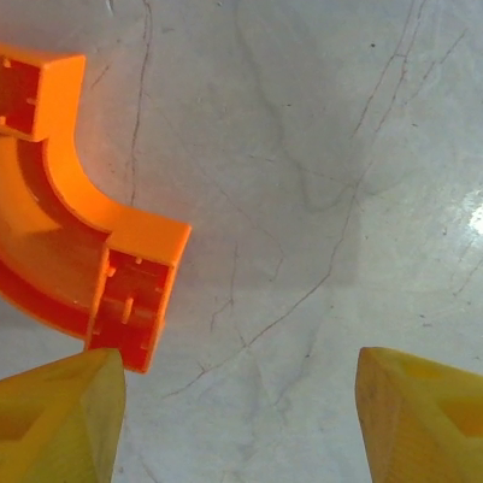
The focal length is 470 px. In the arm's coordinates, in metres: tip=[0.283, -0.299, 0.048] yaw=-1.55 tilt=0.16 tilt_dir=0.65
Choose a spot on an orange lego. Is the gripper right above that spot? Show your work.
Orange lego: at (86, 260)
Where the gripper would land: (249, 297)
Error right in the image ≈ -0.036 m
Error up in the image ≈ 0.015 m
Image right, in the arm's axes = (cos(yaw), sin(yaw)) = (cos(-1.55), sin(-1.55)) = (0.021, -1.000)
Image up, in the arm's axes = (-sin(yaw), cos(yaw)) = (1.000, 0.021)
Move = error right × image right + error up × image up = -0.036 × (0.021, -1.000) + 0.015 × (1.000, 0.021) = (0.014, 0.036) m
New position = tip + move = (0.283, -0.299) + (0.014, 0.036) = (0.297, -0.263) m
Distance to move = √(0.014² + 0.036²) = 0.039 m
Lined up (within 0.02 m)? 0.039 ≥ 0.02, so no
